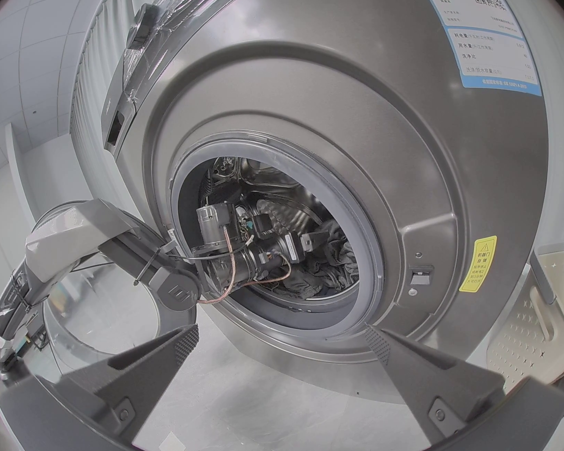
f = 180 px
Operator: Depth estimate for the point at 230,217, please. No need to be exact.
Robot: 24 cm.
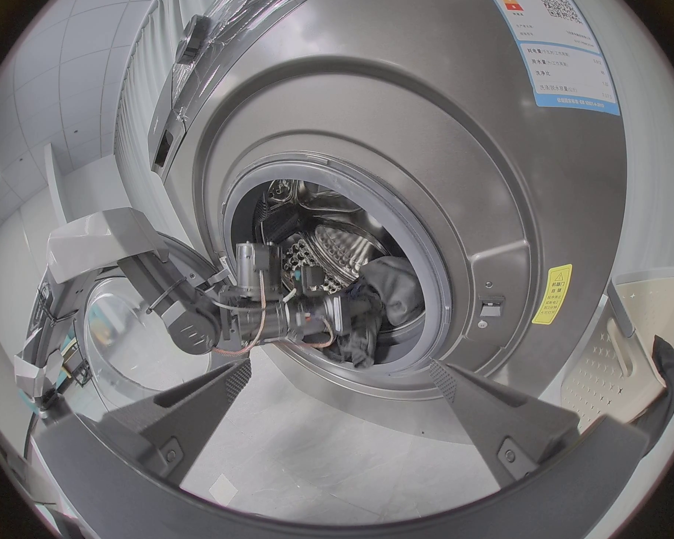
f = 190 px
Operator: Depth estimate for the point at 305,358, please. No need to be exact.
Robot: 38 cm.
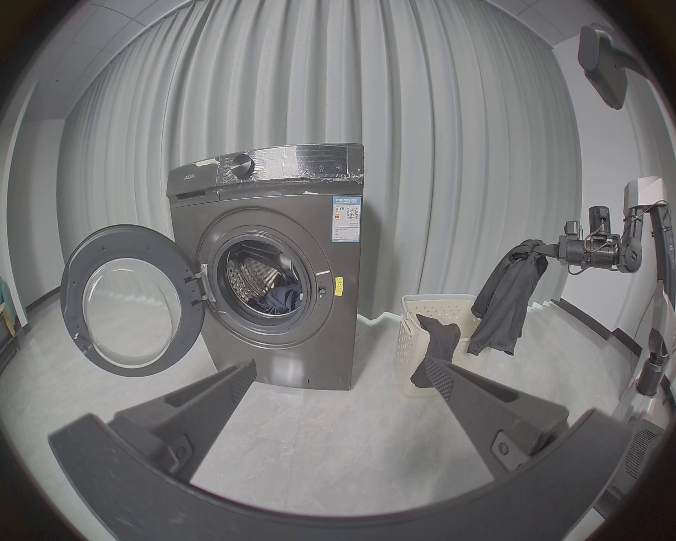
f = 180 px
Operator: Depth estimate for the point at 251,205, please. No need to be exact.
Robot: 43 cm.
